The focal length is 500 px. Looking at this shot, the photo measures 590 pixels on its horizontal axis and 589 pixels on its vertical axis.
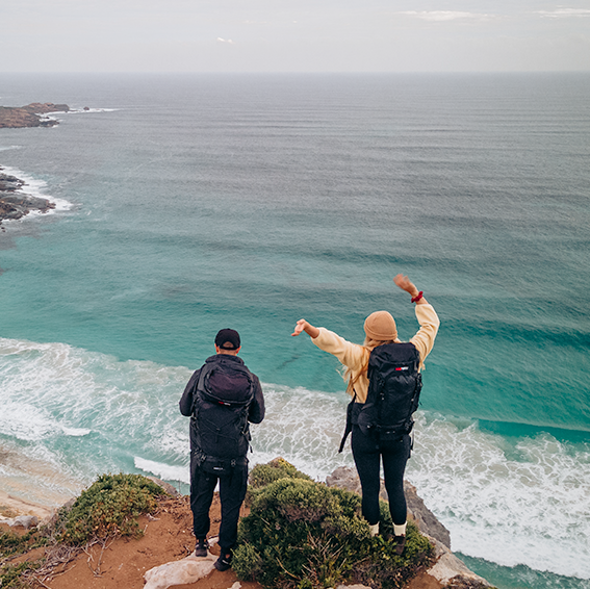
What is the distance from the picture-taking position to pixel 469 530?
16780mm

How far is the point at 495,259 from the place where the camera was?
37.1 m

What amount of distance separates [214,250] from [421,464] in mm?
25503

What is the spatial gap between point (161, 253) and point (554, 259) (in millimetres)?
29248

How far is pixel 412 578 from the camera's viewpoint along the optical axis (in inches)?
252

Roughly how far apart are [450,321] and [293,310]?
9.12 metres

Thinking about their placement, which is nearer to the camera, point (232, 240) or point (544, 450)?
point (544, 450)

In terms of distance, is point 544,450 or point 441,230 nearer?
point 544,450

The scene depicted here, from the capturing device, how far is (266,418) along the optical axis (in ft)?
72.5

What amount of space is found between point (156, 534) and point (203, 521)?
186 cm

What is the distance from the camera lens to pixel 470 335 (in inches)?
1092

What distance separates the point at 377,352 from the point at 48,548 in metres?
6.14

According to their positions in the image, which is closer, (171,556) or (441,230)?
(171,556)

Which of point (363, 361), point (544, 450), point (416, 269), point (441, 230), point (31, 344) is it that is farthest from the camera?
point (441, 230)

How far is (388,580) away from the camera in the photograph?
622cm

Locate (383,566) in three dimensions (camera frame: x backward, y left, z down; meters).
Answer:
(-6.24, -1.11, 3.43)

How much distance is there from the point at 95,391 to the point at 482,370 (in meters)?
18.8

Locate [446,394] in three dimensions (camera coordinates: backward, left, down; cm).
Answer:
(-2339, -706, 469)

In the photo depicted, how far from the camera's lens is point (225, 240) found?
41.5 m

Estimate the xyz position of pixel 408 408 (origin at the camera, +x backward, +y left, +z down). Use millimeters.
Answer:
(-5266, -1190, 1201)

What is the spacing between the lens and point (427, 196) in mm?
52558

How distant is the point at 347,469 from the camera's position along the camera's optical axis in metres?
12.2

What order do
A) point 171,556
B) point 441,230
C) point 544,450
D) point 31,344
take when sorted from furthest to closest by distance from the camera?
point 441,230, point 31,344, point 544,450, point 171,556
